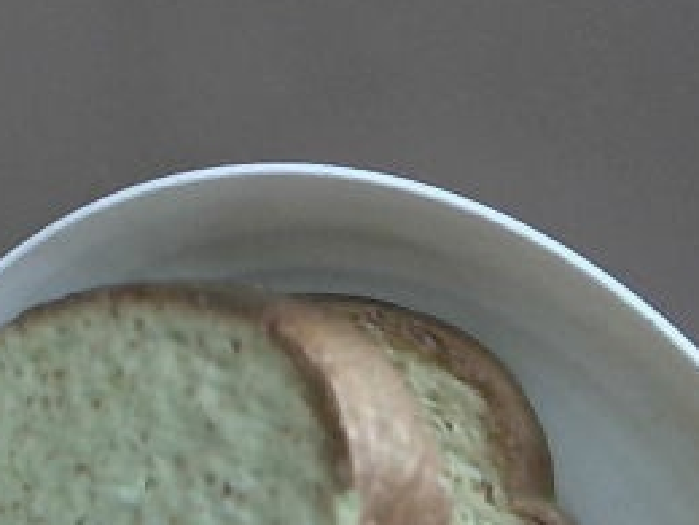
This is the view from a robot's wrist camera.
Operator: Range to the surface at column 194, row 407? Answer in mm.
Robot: The camera is 158 mm from the surface at column 194, row 407.
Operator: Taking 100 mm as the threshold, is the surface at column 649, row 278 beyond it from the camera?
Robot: Yes
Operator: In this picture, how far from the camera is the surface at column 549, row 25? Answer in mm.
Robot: Depth: 229 mm.
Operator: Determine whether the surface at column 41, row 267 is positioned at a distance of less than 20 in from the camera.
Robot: Yes
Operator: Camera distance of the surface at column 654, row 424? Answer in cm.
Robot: Around 21.4 cm.
